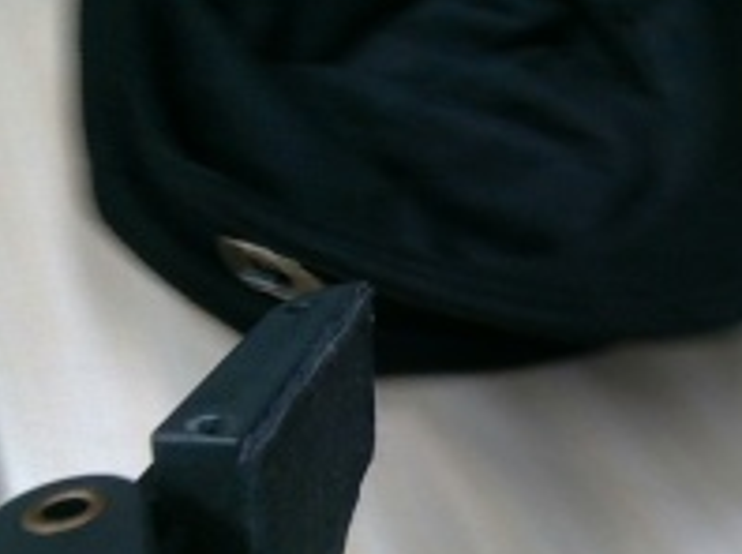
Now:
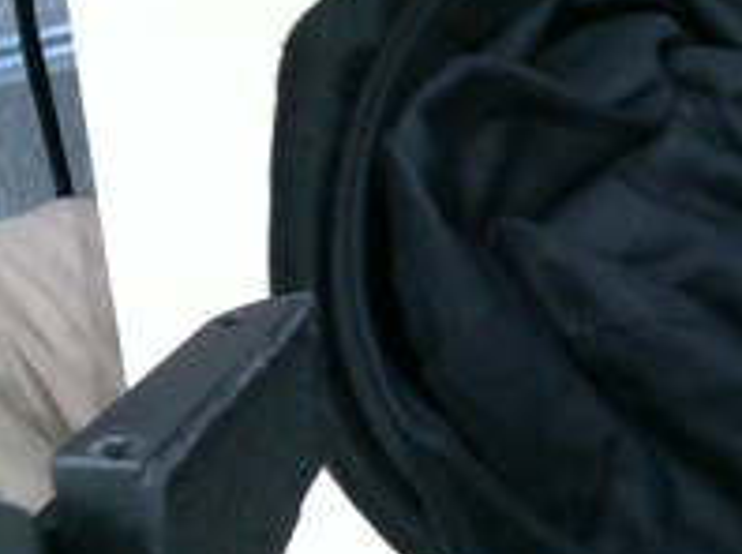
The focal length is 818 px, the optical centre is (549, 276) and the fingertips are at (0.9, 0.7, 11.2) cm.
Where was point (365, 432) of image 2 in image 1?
[158, 198]
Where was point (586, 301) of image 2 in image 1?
[363, 109]
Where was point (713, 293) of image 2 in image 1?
[478, 98]
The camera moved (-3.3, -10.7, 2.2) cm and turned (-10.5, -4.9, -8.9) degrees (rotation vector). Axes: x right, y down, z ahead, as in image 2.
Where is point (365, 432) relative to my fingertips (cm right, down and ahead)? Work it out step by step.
In image 1: (158, 198)
Lens distortion: small
Corrected for the turn = (158, 198) rotated by (10.5, 4.9, 8.9) degrees = (255, -7)
Disparity in y = -7 - 432 = -439 px
Pixels from centre = -7 - 276 = -283 px
Depth = (focal length · move down - pixels from centre · move ahead) / disparity = (818 · (-10.7) - (-283) · 2.2) / (-439) = (-8752.6 - (-622.6)) / (-439) = -8130 / (-439) = 18.5 cm
Right of the camera = (x - centre x) · depth / focal length = (365 - 549) · 18.5 / 818 = -4.2 cm
Down from the camera = (y - centre y) · depth / focal length = (432 - 276) · 18.5 / 818 = 3.5 cm
From the fingertips = (right, down, depth) - fingertips = (-4.2, 3.5, 18.5) - (0.9, 0.7, 11.2) = (-5.1, 2.8, 7.3) cm
Between the fingers? no
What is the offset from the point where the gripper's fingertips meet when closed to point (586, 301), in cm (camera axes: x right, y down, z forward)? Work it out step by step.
In image 1: (363, 109)
Lens distortion: small
Corrected for the turn = (363, 109) rotated by (10.5, 4.9, 8.9) degrees = (468, -74)
Disparity in y = -74 - 301 = -375 px
Pixels from centre = -74 - 276 = -350 px
Depth = (focal length · move down - pixels from centre · move ahead) / disparity = (818 · (-10.7) - (-350) · 2.2) / (-375) = (-8752.6 - (-770)) / (-375) = -7982.6 / (-375) = 21.3 cm
Right of the camera = (x - centre x) · depth / focal length = (586 - 549) · 21.3 / 818 = 1.0 cm
Down from the camera = (y - centre y) · depth / focal length = (301 - 276) · 21.3 / 818 = 0.7 cm
From the fingertips = (right, down, depth) - fingertips = (1.0, 0.7, 21.3) - (0.9, 0.7, 11.2) = (0.1, 0.0, 10.1) cm
Between the fingers? no
